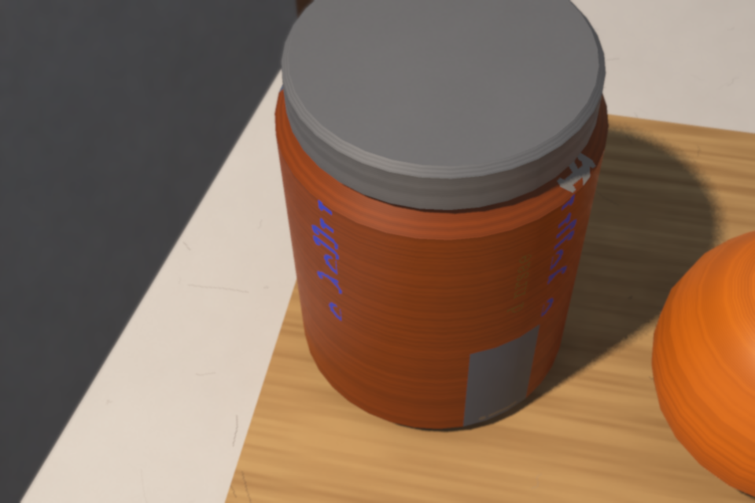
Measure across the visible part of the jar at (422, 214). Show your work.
True size ~ 8.1 cm
Opposite edges: (287, 214), (589, 214)
Size in the image = 589 - 287 = 302 px
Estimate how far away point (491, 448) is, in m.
0.318
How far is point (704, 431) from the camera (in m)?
0.274
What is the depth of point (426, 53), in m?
0.250
